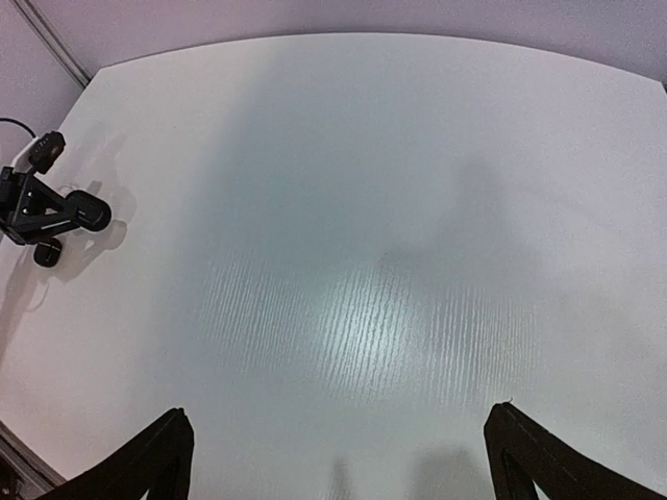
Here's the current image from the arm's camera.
Q1. How far from the camera would you say pixel (294, 250) is?
[A] 13.6 inches [B] 8.7 inches
A1. [A] 13.6 inches

Q2. Of pixel (334, 443) and pixel (296, 210), which sits deeper in the scene?
[A] pixel (296, 210) [B] pixel (334, 443)
A2. [A] pixel (296, 210)

Q3. Does the camera see pixel (190, 251) at a greater distance than pixel (577, 317)?
[A] Yes [B] No
A3. [A] Yes

